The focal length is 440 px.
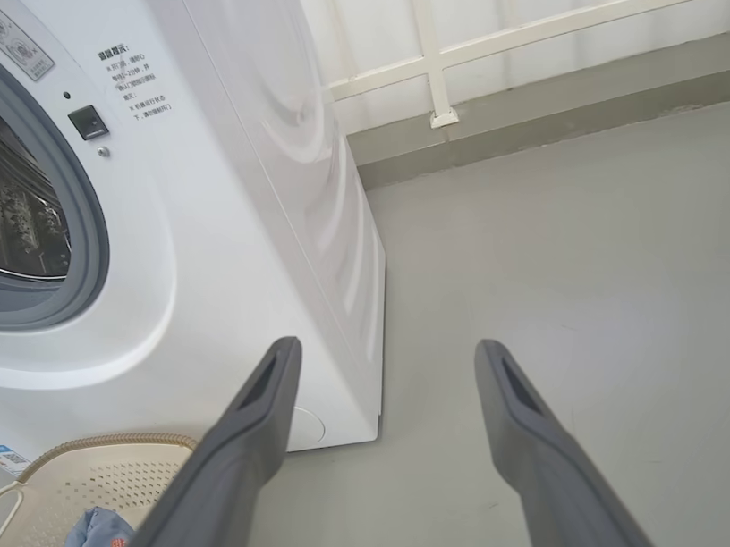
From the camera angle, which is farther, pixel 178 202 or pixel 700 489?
pixel 700 489

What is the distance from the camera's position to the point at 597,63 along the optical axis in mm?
1164

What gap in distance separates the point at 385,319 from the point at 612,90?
2.553ft

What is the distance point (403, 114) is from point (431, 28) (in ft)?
0.802

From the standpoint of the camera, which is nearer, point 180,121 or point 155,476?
point 180,121

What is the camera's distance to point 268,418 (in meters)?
0.083

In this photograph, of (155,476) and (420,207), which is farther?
(420,207)

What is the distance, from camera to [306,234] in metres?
0.453

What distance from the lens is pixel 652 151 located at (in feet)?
2.913

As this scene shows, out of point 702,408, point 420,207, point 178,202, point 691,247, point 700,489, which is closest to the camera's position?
point 178,202

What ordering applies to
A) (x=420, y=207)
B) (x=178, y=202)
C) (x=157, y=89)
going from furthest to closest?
(x=420, y=207) > (x=178, y=202) > (x=157, y=89)

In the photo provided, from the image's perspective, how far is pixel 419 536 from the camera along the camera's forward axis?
468 mm

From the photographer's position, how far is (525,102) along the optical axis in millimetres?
1109

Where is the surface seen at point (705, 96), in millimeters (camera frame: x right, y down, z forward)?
(758, -396, 958)

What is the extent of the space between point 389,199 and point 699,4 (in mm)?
912

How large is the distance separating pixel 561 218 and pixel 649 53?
680 mm

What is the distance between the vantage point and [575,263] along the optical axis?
71.2 centimetres

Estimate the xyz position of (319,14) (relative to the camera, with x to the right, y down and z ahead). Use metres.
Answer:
(-0.104, -0.609, 1.051)

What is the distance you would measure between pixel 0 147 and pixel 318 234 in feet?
1.685

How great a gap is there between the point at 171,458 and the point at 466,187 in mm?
787

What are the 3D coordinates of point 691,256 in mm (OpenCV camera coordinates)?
(487, -26, 644)

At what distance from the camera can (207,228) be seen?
14.35 inches

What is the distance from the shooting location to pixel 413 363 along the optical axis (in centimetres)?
65.7
